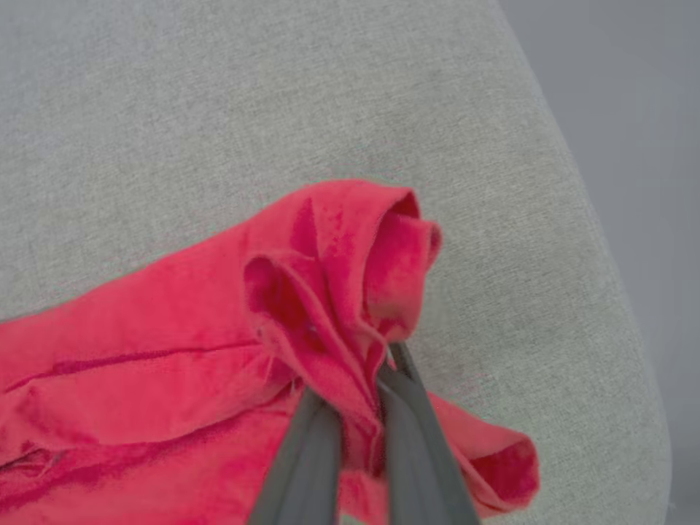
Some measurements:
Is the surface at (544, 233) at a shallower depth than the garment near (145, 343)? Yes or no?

No.

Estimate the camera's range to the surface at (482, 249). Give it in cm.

Looks like 18.5 centimeters.

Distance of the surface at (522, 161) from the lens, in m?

It's 0.194 meters away.

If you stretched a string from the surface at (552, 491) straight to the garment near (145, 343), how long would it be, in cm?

I get 19.8 centimeters.

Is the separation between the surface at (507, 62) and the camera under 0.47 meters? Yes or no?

Yes.

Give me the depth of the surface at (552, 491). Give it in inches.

6.6 inches from the camera.

